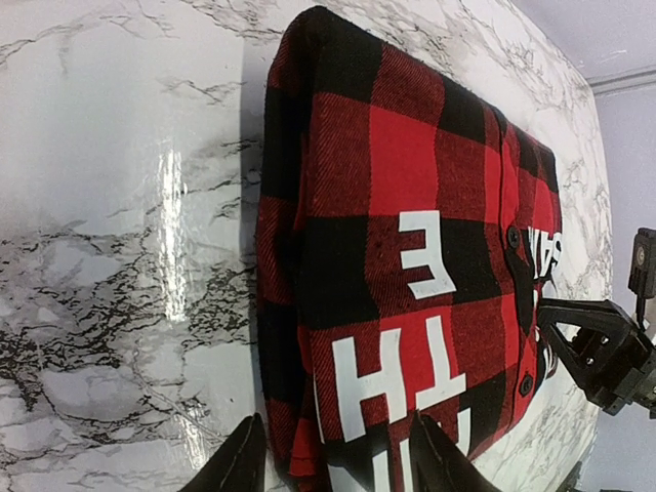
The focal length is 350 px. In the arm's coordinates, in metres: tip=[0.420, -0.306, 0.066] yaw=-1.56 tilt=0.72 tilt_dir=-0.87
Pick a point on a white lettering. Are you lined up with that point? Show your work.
White lettering: at (411, 220)
Where the gripper would land if lowered vertically: (280, 391)
Error right in the image ≈ 0.047 m
Error up in the image ≈ 0.065 m
Image right, in the arm's axes = (cos(yaw), sin(yaw)) = (cos(-1.56), sin(-1.56)) = (0.011, -1.000)
Image up, in the arm's axes = (-sin(yaw), cos(yaw)) = (1.000, 0.011)
Move = error right × image right + error up × image up = 0.047 × (0.011, -1.000) + 0.065 × (1.000, 0.011) = (0.066, -0.046) m
Goal = tip + move = (0.420, -0.306) + (0.066, -0.046) = (0.486, -0.352) m
Distance to move = √(0.066² + (-0.046)²) = 0.080 m
Lined up (within 0.02 m)? 0.080 ≥ 0.02, so no
